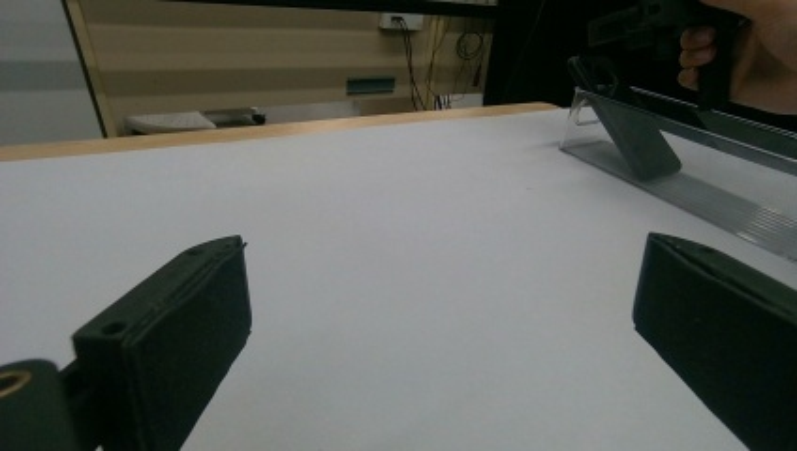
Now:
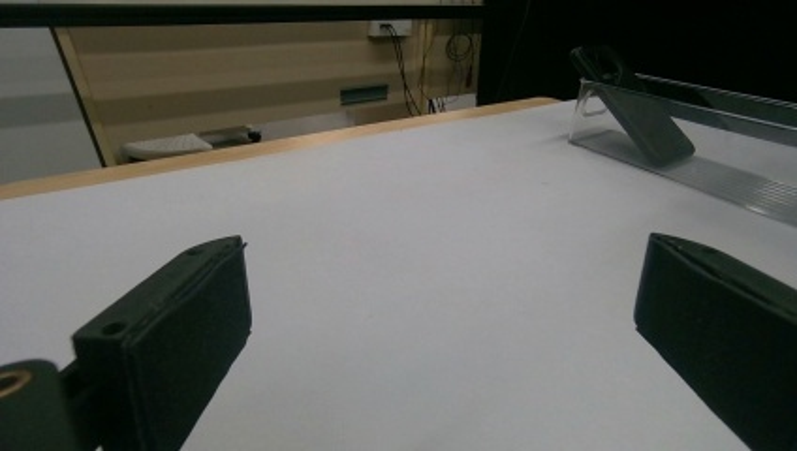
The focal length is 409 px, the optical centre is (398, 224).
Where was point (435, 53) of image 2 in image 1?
[444, 50]
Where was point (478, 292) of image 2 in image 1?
[444, 287]
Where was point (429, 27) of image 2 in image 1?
[441, 23]
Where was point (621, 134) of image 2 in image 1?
[611, 145]
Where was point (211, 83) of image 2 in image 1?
[218, 63]
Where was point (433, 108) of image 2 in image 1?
[439, 104]
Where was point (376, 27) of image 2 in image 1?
[388, 19]
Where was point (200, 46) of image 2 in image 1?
[209, 24]
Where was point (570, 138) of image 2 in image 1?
[561, 145]
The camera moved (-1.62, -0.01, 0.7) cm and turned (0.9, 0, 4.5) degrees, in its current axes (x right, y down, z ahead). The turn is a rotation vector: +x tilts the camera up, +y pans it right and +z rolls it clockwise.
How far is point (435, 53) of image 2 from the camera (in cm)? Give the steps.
Match in image 1: (444, 50)
Lens distortion: small
With the camera's turn undone = (444, 50) rotated by (-0.9, 0, -4.5) degrees = (430, 54)
Shift in x = 430 - 435 = -5 px, too small to triangulate
Depth by eye: about 169.1 cm
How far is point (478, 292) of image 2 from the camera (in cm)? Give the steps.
Match in image 1: (444, 287)
Lens distortion: small
With the camera's turn undone = (444, 287) rotated by (-0.9, 0, -4.5) degrees = (449, 290)
Shift in x = 449 - 478 = -29 px
Pixels from centre = 449 - 398 = 51 px
Depth = (focal length * move right - pixels from centre * move ahead) / shift = (409 * (-1.62) - 51 * 0.7) / (-29) = (-662.58 - 35.7) / (-29) = -698.28 / (-29) = 24.1 cm
